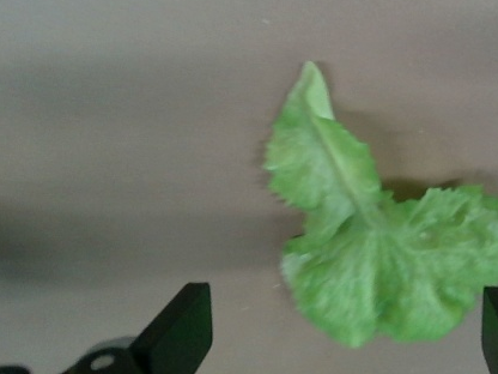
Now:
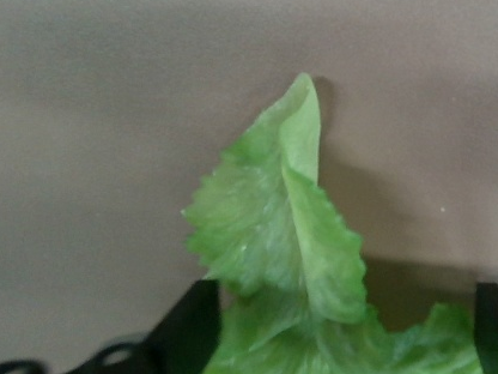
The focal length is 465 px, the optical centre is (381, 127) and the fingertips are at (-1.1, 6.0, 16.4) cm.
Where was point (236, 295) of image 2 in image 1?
[307, 209]
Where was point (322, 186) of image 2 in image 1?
[339, 121]
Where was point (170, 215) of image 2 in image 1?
[251, 174]
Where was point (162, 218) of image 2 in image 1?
[245, 178]
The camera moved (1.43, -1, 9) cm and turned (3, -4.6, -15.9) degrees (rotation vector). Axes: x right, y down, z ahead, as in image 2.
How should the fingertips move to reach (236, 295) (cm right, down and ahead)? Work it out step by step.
Match in image 1: (307, 209)
Lens distortion: small
Corrected for the turn = (307, 209) rotated by (-3, 4.6, 15.9) degrees = (321, 215)
Disparity in x = 321 − 236 = 85 px
Pixels from centre = 321 − 381 = -60 px
Depth = (focal length × move right − pixels from centre × move ahead) / disparity = (465 × 1.43 − (-60) × 9) / 85 = (664.95 − (-540)) / 85 = 1204.95 / 85 = 14.2 cm
Right of the camera = (x − centre x) × depth / focal length = (236 − 381) × 14.2 / 465 = -4.4 cm
Down from the camera = (y − centre y) × depth / focal length = (295 − 127) × 14.2 / 465 = 5.1 cm
Offset = (right, down, depth) − fingertips = (-4.4, 5.1, 14.2) − (-1.1, 6.0, 16.4) = (-3.3, -0.9, -2.2) cm
Between the fingers? maybe
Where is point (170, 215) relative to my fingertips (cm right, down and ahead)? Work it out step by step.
Match in image 1: (251, 174)
Lens distortion: small
Corrected for the turn = (251, 174) rotated by (-3, 4.6, 15.9) degrees = (278, 165)
Disparity in x = 278 − 170 = 108 px
Pixels from centre = 278 − 381 = -103 px
Depth = (focal length × move right − pixels from centre × move ahead) / disparity = (465 × 1.43 − (-103) × 9) / 108 = (664.95 − (-927)) / 108 = 1591.95 / 108 = 14.7 cm
Right of the camera = (x − centre x) × depth / focal length = (170 − 381) × 14.7 / 465 = -6.7 cm
Down from the camera = (y − centre y) × depth / focal length = (215 − 127) × 14.7 / 465 = 2.8 cm
Offset = (right, down, depth) − fingertips = (-6.7, 2.8, 14.7) − (-1.1, 6.0, 16.4) = (-5.6, -3.2, -1.7) cm
Between the fingers? no
